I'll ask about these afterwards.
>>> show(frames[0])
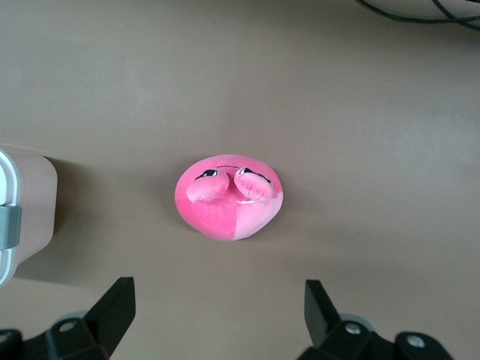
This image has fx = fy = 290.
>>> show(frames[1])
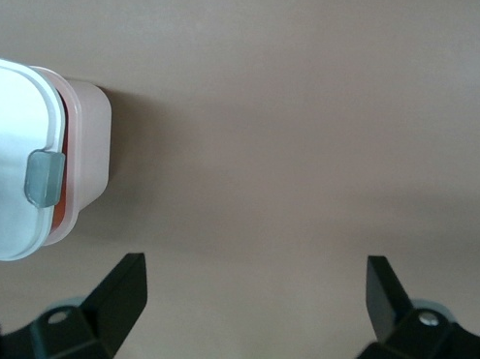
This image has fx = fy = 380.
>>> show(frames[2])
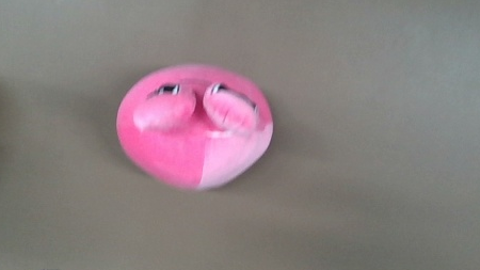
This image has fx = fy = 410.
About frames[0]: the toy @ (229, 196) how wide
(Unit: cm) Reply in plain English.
In reality, the toy @ (229, 196) is 18.3cm wide.
